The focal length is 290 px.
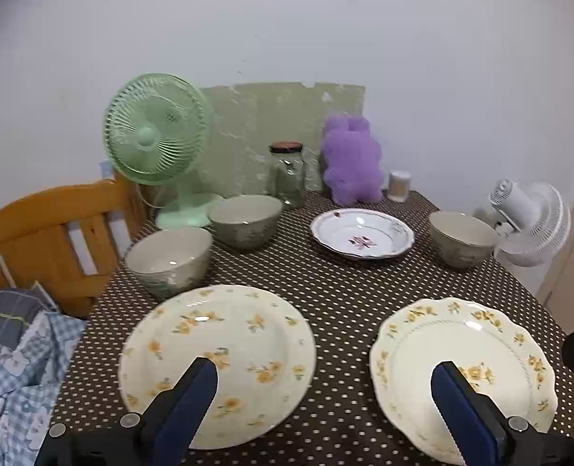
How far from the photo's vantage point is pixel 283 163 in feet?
1.904

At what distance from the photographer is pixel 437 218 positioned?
1.457 feet

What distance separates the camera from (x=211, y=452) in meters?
0.191

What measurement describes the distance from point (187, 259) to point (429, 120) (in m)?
0.686

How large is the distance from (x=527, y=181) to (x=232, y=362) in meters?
1.107

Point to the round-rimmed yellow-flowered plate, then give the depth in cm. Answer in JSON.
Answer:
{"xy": [227, 352], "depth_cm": 28.8}

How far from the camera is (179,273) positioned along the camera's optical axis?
12.91 inches

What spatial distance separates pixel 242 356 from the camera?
0.284 m

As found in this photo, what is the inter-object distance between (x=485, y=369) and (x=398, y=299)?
0.153 metres

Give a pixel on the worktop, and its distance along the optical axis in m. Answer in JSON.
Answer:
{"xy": [343, 282], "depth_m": 0.399}

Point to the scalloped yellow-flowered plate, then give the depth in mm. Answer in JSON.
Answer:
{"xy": [475, 352], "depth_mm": 256}

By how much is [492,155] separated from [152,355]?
998mm

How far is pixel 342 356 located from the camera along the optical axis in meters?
0.284

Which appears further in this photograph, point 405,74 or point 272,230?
point 405,74

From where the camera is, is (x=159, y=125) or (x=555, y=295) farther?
(x=555, y=295)

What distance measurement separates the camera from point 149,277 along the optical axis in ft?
1.036

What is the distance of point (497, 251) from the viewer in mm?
710

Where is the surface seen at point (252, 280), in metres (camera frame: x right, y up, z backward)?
(-0.050, -0.068, -0.411)

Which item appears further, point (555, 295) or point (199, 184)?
point (555, 295)

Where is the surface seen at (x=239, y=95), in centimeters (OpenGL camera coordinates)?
(-11.7, 32.5, -62.2)
